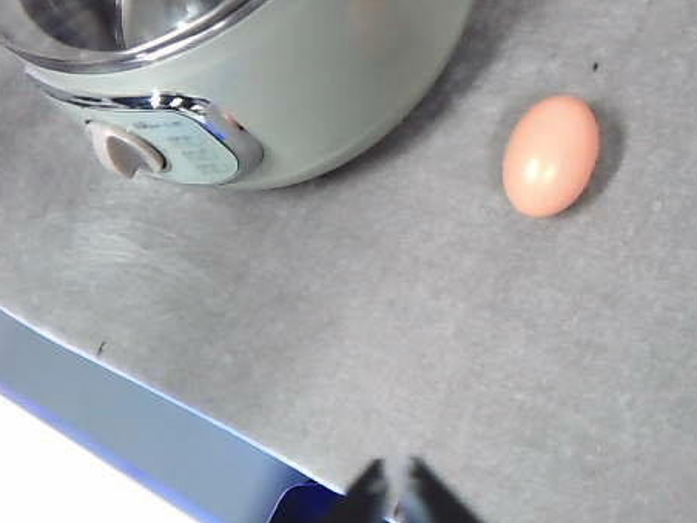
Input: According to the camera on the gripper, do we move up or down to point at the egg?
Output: up
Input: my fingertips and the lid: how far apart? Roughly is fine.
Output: roughly 0.35 meters
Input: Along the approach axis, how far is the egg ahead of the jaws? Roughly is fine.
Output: roughly 0.22 meters
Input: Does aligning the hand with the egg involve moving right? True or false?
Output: true
